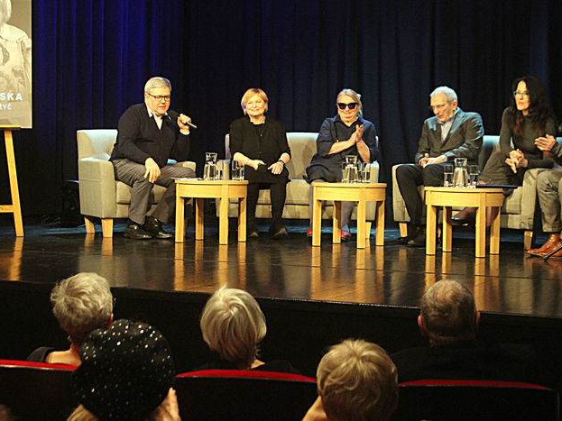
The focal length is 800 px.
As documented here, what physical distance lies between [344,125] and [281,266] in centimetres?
226

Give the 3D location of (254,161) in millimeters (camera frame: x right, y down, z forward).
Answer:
(-212, -396, 6545)

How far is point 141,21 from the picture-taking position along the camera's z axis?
8.50m

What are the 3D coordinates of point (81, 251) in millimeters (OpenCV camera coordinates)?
(-1329, 271, 5409)

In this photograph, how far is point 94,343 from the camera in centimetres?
163

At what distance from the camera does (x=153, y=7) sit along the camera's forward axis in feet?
28.1

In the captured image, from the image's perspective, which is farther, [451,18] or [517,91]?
[451,18]

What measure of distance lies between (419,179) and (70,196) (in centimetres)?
312

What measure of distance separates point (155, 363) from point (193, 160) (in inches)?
286

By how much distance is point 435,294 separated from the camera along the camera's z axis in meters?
2.45

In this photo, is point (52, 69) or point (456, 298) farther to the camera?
point (52, 69)

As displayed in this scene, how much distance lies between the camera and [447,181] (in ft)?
17.8

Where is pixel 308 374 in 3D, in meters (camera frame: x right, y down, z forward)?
(0.11, 0.66, 3.22)

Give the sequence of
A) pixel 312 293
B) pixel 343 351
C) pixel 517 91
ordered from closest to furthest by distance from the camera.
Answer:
pixel 343 351 < pixel 312 293 < pixel 517 91

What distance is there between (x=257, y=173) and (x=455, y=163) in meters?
1.78

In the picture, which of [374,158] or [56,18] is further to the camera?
[56,18]

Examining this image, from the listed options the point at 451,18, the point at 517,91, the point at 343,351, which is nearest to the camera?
the point at 343,351

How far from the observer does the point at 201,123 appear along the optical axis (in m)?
8.78

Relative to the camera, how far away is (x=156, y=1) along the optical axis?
8.59 metres

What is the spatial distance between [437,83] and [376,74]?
656 millimetres

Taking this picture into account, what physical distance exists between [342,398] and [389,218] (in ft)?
22.3

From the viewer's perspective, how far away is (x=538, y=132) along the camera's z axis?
584 cm

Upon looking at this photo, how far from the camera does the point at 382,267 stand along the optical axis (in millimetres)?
4698
